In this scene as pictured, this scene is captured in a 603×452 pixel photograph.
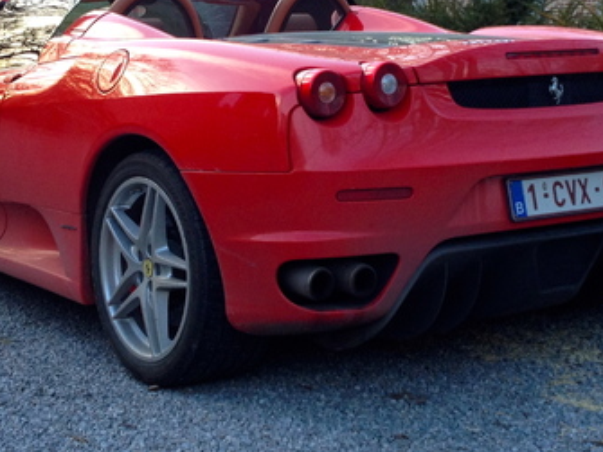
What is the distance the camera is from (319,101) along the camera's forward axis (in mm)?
3809

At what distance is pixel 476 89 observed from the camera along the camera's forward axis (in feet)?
13.4

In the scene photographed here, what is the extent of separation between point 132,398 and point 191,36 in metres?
1.63

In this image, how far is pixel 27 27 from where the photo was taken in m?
5.37

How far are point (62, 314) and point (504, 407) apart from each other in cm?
205

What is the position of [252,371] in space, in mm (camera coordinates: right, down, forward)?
(-164, 491, 4500)

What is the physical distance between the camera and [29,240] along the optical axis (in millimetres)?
5082

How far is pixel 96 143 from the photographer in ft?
14.7

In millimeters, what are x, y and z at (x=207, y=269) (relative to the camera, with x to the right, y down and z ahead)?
(-286, 132, 4070)

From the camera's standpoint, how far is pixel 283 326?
12.9 feet

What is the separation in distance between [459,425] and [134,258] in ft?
4.02

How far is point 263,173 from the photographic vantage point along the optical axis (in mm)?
3865

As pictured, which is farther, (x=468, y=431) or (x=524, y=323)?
(x=524, y=323)

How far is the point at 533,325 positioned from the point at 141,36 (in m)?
1.83

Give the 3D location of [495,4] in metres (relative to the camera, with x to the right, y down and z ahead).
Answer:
(1.54, -1.76, 10.54)

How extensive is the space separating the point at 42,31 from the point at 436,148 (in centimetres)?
202

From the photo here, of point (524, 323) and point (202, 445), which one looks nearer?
point (202, 445)

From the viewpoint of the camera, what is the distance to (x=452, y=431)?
391 cm

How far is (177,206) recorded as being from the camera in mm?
4135

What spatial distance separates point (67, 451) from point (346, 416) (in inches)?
33.4

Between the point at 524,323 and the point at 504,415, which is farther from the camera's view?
the point at 524,323
